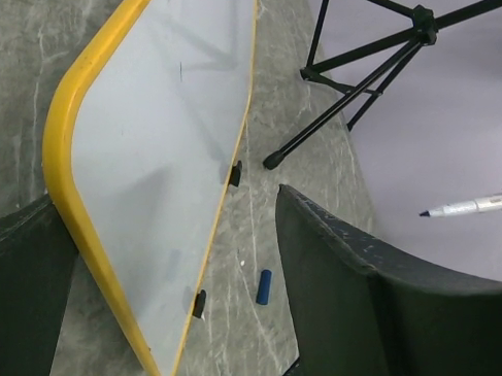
Which way should the whiteboard @ (159, 125) be pushed to move it toward the nearest side edge of the photo, right or left?
[A] left [B] right
Answer: A
Counting pixel columns from the left edge, does the whiteboard @ (159, 125) come after the middle column?
[A] no [B] yes
Answer: A
